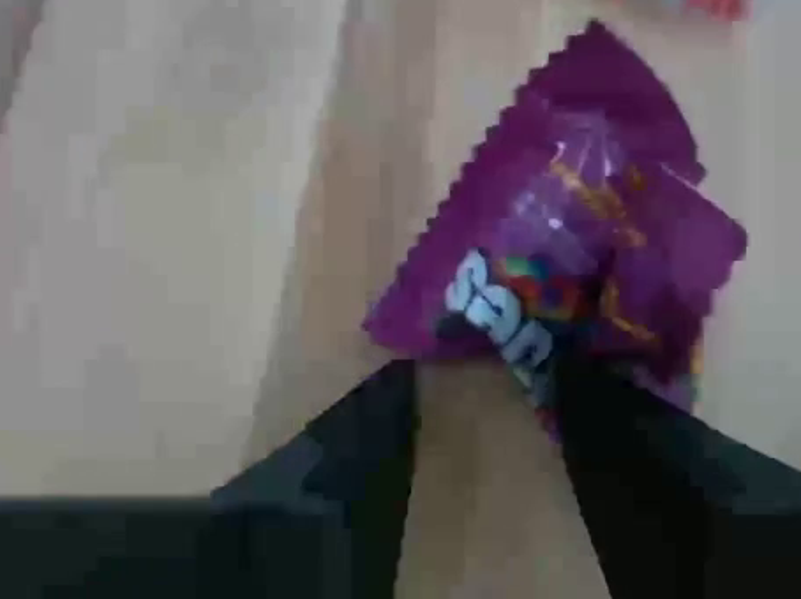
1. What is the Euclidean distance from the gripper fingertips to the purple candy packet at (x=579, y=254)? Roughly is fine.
Close to 3 cm.
